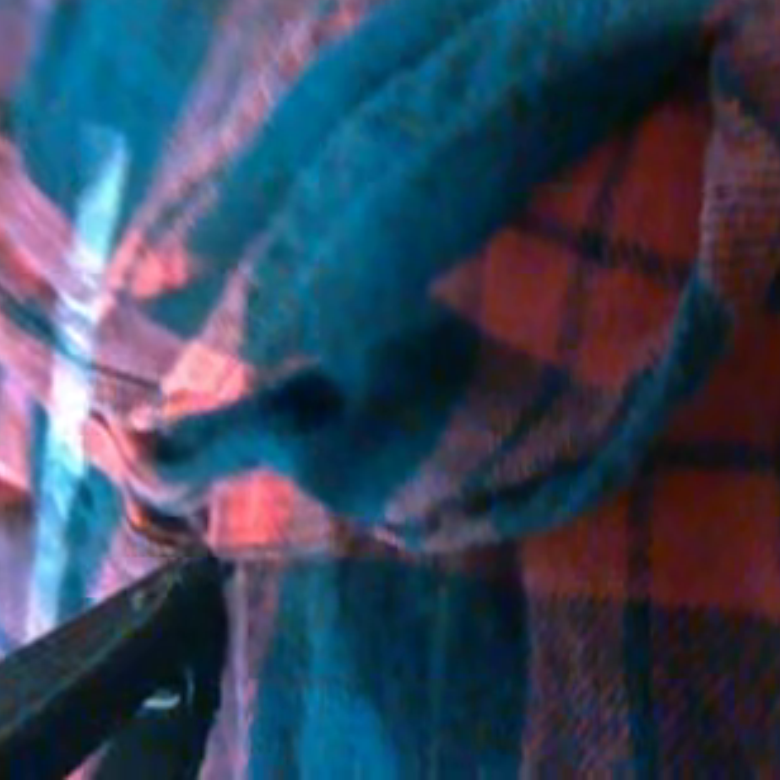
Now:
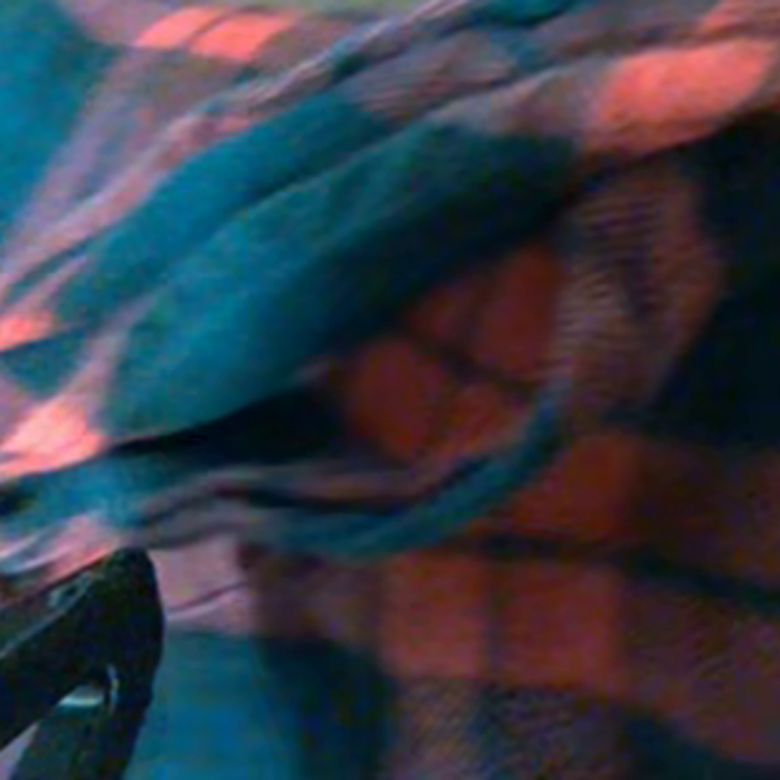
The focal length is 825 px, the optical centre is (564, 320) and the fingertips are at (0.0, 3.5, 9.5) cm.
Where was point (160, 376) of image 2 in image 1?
[297, 300]
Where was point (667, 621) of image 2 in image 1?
out of view
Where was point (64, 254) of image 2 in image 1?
[196, 186]
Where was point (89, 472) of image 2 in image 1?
[242, 409]
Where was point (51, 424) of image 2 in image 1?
[200, 363]
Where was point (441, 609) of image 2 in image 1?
[586, 529]
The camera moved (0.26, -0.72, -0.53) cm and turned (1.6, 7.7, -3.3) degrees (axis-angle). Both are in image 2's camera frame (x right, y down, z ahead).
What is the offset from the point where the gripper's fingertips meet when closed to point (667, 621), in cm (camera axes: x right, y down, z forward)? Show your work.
Match in image 1: out of view, so can't triangulate
Depth by eye ≈ 8.0 cm
Right of the camera = (x − centre x) × depth / focal length = (667 − 564) × 8.0 / 825 = 1.0 cm
Down from the camera = (y − centre y) × depth / focal length = (621 − 320) × 8.0 / 825 = 2.9 cm
From the fingertips = (right, down, depth) − fingertips = (1.0, 2.9, 8.0) − (0.0, 3.5, 9.5) = (1.0, -0.6, -1.5) cm
If I closed now, would that point be between the fingertips? maybe
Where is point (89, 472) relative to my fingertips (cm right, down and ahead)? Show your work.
Match in image 1: (242, 409)
Lens distortion: small
Without the rotation = (242, 409) rotated by (-1.6, -7.7, 3.3) degrees = (99, 416)
Shift in y = 416 − 472 = -56 px
Pixels from centre = 416 − 320 = 96 px
Depth = (focal length × move down − pixels from centre × move ahead) / shift = (825 × (-0.72) − 96 × (-0.53)) / (-56) = (-594 − (-50.88)) / (-56) = -543.12 / (-56) = 9.7 cm
Right of the camera = (x − centre x) × depth / focal length = (89 − 564) × 9.7 / 825 = -5.6 cm
Down from the camera = (y − centre y) × depth / focal length = (472 − 320) × 9.7 / 825 = 1.8 cm
From the fingertips = (right, down, depth) − fingertips = (-5.6, 1.8, 9.7) − (0.0, 3.5, 9.5) = (-5.6, -1.7, 0.2) cm
If I closed now, would that point be between the fingertips? no
